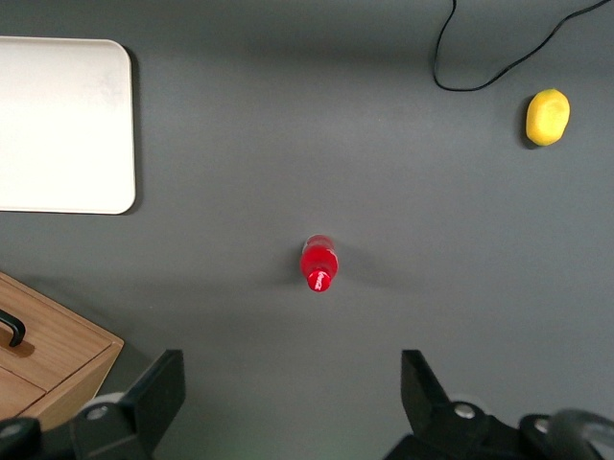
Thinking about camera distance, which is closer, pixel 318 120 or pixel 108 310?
pixel 318 120

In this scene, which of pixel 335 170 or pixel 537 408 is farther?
pixel 537 408

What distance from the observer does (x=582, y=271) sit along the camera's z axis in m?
0.621

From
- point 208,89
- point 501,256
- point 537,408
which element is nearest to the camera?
point 208,89

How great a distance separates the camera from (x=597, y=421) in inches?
4.07

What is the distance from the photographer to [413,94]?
57.9 centimetres

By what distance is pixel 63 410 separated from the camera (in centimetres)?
51.7

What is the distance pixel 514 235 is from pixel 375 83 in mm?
339

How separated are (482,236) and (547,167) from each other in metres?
0.151

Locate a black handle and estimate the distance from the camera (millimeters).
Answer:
(12,327), 493 millimeters

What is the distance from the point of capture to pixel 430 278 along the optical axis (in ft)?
2.046

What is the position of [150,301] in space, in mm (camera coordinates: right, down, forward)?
(-277, 122, 631)

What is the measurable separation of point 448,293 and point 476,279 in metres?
0.052

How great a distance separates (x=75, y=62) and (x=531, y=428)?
715 mm

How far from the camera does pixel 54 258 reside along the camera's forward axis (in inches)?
24.39

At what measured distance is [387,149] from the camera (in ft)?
1.942

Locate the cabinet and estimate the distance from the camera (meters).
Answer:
(58,351), 0.535 meters

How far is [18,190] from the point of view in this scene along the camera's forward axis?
0.601m

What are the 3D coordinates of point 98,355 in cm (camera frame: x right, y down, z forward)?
(-33.6, 19.7, 57.7)
